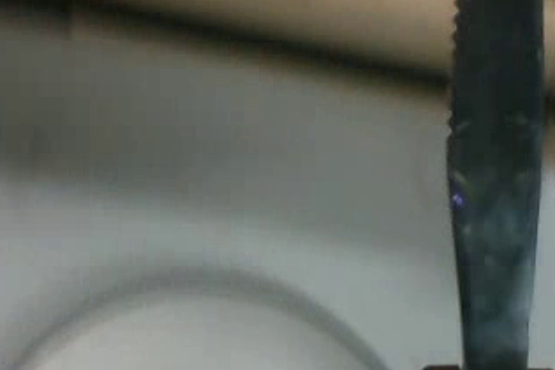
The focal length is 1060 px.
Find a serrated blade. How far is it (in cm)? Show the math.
Pixel: (503, 131)
Opposite edges: (446, 154), (541, 159)
Span in pixels = √((541 − 446)² + (159 − 154)²) = 95 px
True span ≈ 1.5 cm
Distance = focal length × true span / span in pixels = 1060 × 1.5 / 95 = 16.7 cm
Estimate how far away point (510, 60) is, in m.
0.170
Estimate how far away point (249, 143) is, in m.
0.449
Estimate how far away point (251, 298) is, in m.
0.428
